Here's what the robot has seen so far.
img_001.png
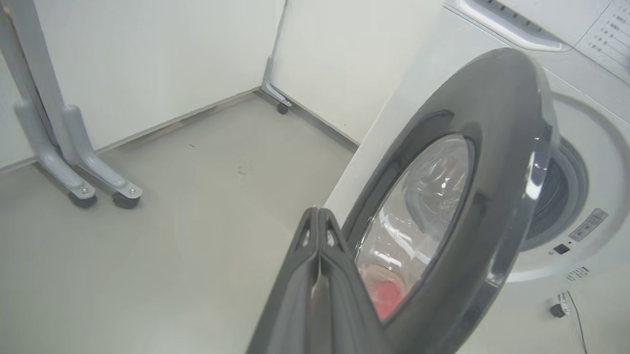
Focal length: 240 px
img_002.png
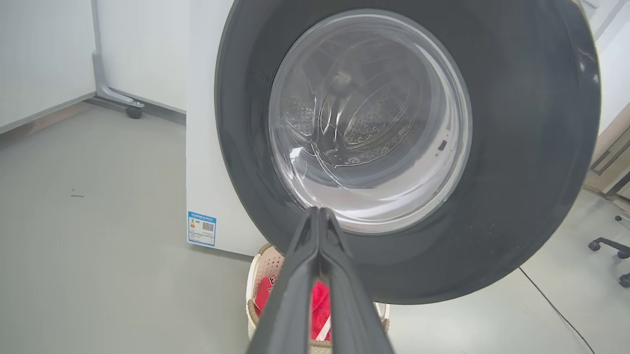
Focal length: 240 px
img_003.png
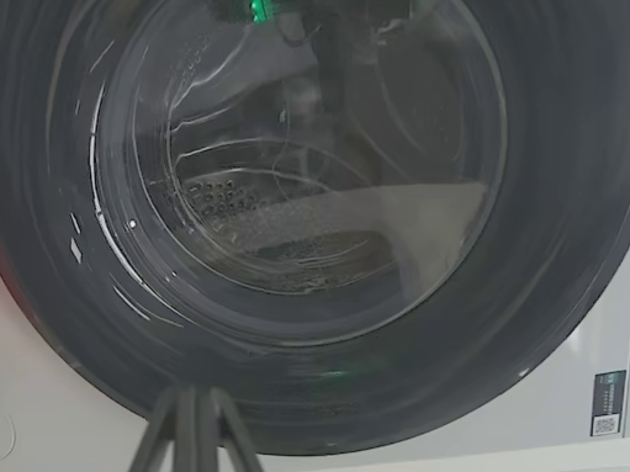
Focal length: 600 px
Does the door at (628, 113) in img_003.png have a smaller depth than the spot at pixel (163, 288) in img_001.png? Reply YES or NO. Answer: YES.
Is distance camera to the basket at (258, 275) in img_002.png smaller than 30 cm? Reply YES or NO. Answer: NO.
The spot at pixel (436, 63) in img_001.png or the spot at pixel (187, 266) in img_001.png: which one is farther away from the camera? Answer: spot at pixel (187, 266) in img_001.png
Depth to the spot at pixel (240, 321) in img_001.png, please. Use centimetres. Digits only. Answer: 57.5
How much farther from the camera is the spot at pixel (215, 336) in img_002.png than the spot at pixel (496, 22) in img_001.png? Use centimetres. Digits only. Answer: 18.6
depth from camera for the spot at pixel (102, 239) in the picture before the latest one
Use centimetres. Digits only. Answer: 49.2
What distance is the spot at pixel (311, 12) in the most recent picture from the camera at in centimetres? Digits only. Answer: 44.8
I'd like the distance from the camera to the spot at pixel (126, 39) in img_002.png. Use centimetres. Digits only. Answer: 82.6
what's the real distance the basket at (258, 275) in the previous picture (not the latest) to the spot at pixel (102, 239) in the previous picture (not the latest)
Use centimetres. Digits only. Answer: 34.4
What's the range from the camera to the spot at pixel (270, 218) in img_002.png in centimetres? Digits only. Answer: 38.4
